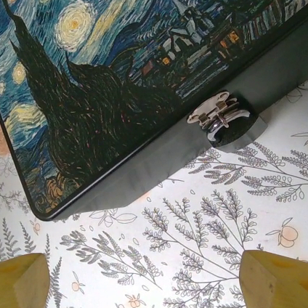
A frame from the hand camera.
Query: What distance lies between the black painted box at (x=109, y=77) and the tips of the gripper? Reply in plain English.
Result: My estimate: 9.9 centimeters.
